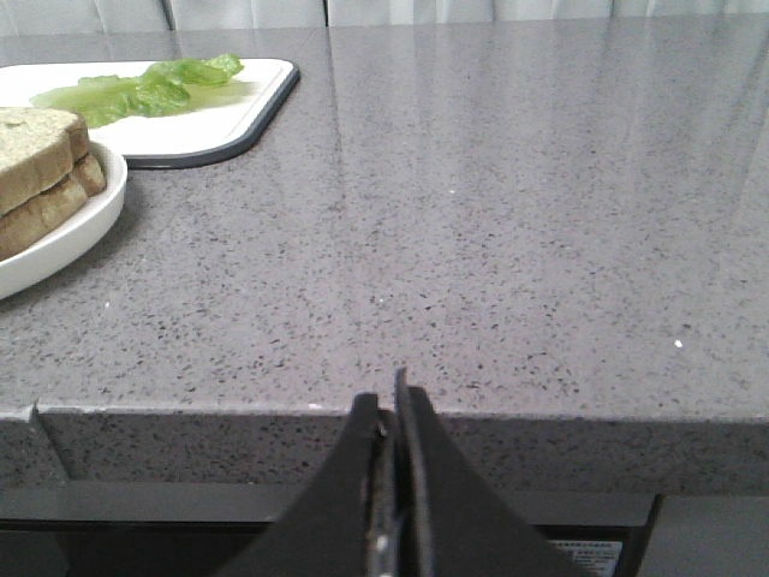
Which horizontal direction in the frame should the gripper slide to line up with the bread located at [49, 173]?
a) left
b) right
a
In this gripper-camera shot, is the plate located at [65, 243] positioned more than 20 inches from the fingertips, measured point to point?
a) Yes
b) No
b
